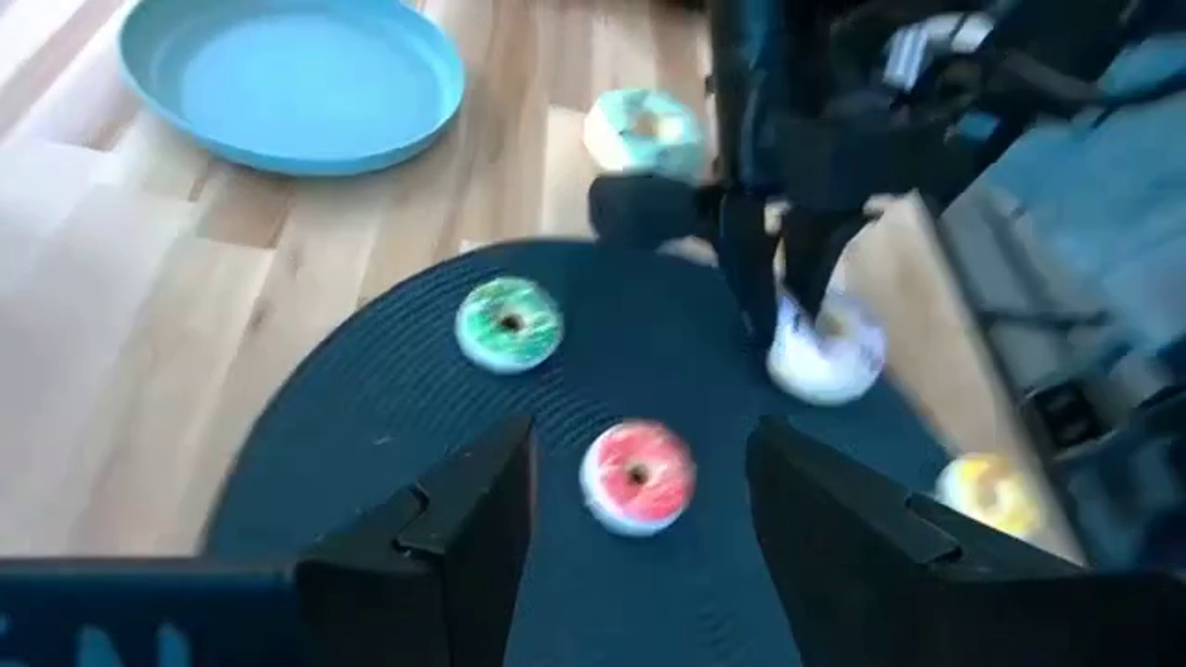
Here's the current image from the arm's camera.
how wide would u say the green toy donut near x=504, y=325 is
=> 0.050 m.
